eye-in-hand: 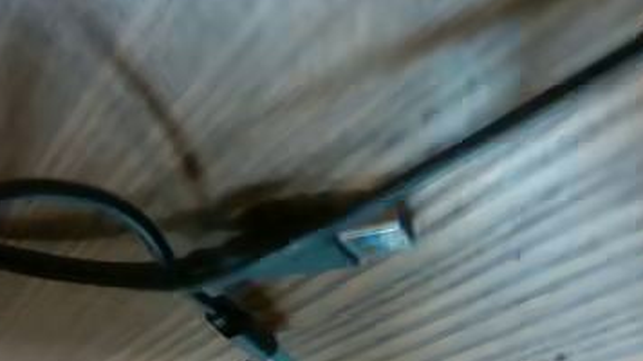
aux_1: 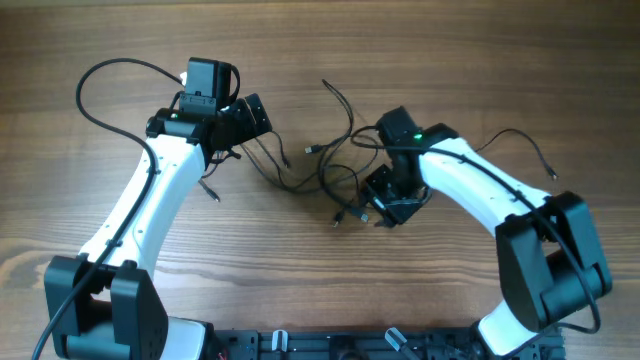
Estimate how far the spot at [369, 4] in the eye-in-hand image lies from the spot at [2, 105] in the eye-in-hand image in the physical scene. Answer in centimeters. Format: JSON {"answer_cm": 7.3}
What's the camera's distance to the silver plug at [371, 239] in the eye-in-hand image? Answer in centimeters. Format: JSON {"answer_cm": 11.9}
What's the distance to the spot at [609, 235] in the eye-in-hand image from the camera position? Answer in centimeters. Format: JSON {"answer_cm": 11.1}
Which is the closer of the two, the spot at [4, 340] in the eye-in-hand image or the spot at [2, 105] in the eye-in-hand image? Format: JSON {"answer": "spot at [2, 105] in the eye-in-hand image"}
